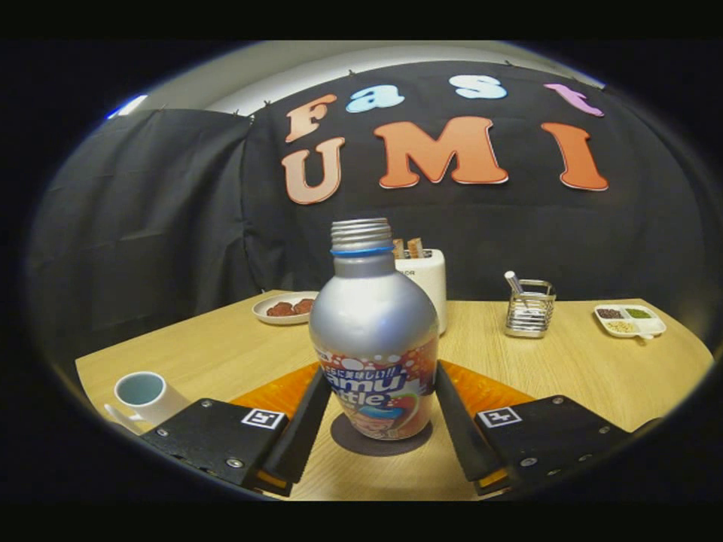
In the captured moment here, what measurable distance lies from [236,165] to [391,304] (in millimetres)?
1189

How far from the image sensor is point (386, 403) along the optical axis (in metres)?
0.11

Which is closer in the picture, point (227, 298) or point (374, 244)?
point (374, 244)

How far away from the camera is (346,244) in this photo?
11.0cm

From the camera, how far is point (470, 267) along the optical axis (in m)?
0.66

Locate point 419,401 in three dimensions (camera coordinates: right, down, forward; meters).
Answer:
(0.033, 0.090, 0.122)

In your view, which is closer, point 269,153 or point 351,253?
point 351,253

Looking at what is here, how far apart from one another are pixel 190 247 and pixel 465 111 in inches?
45.76

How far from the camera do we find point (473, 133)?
0.54m

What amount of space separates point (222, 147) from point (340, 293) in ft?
3.92

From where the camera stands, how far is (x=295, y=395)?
102 millimetres

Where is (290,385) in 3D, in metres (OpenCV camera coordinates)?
(-0.039, 0.070, 0.113)

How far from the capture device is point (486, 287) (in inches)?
25.50

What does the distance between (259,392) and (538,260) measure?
2.376 ft

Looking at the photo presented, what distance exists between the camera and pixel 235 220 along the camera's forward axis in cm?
97.5

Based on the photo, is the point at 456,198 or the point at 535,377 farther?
the point at 456,198

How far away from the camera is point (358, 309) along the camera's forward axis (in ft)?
0.35
